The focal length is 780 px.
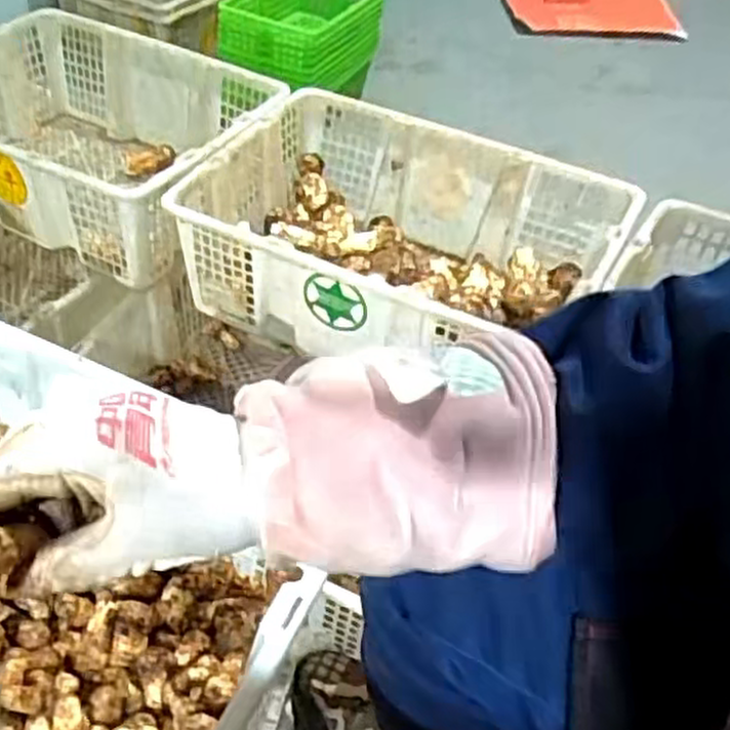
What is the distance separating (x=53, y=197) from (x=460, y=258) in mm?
570

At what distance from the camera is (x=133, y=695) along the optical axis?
0.558 m

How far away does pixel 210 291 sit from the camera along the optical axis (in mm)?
966

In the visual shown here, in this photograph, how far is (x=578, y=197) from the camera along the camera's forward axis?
3.439 ft

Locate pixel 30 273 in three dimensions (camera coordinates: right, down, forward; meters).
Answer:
(-0.593, -0.163, 1.335)

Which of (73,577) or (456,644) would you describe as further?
(456,644)

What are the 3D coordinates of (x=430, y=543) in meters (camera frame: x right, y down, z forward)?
(0.027, 0.079, 0.344)

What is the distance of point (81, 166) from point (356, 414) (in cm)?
110.1

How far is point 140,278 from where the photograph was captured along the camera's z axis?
1031 millimetres

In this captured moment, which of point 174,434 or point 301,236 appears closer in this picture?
point 174,434

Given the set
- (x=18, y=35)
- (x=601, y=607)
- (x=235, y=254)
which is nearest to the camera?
(x=601, y=607)

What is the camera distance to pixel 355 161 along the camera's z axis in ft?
3.827

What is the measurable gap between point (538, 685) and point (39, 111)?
4.242ft

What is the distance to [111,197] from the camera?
0.939 m

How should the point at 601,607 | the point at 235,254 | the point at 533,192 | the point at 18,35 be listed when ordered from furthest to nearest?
1. the point at 18,35
2. the point at 533,192
3. the point at 235,254
4. the point at 601,607

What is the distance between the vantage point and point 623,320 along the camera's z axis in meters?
0.362

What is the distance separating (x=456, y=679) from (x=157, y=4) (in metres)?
1.771

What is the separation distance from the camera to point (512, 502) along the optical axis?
1.116 feet

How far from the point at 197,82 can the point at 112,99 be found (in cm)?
20.5

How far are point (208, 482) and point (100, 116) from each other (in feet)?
3.993

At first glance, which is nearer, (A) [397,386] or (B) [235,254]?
(A) [397,386]

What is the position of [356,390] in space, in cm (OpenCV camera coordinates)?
(-0.5, 1.1, 33.2)

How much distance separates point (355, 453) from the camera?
32.5 centimetres
